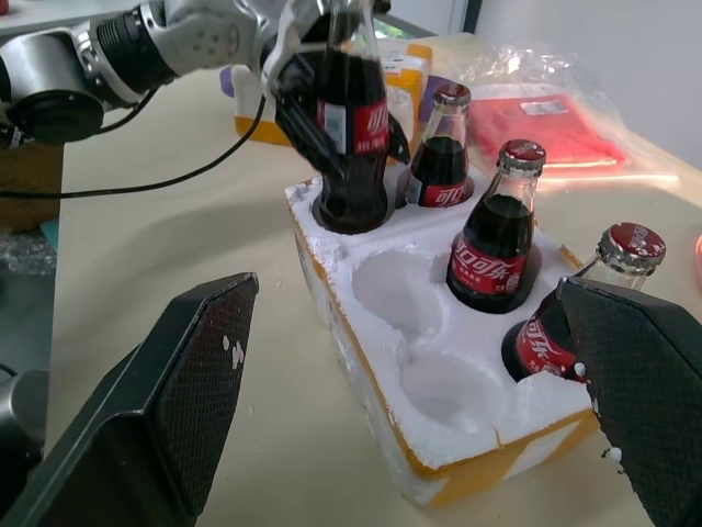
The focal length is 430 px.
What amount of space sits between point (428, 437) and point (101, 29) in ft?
1.17

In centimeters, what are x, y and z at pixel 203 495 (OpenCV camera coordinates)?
(-2.3, 3.8, 6.9)

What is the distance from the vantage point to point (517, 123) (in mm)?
593

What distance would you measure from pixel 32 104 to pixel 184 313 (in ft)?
1.09

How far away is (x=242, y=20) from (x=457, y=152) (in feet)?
0.62

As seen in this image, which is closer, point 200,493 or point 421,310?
point 200,493

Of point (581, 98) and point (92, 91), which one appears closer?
point (92, 91)

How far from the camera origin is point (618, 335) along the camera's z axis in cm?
7.9

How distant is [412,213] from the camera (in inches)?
13.76

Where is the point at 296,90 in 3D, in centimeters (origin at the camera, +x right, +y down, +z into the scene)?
(-3.2, -11.4, 28.7)

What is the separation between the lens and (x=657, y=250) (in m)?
0.20

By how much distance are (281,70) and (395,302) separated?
17.4 centimetres

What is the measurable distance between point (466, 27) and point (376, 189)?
0.89 meters

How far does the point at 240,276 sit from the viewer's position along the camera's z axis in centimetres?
9.3

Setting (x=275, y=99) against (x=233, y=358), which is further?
(x=275, y=99)

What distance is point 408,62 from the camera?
54.5cm

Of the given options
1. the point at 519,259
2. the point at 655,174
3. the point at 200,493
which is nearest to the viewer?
the point at 200,493

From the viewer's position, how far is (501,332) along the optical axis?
292 mm

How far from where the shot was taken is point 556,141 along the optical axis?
569mm

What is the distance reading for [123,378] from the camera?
6.1 centimetres

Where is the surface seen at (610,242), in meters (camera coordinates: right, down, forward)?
(0.128, -0.010, 0.208)

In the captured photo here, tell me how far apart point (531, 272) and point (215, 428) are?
282 mm

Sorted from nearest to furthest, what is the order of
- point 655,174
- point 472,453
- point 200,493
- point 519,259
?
point 200,493
point 472,453
point 519,259
point 655,174
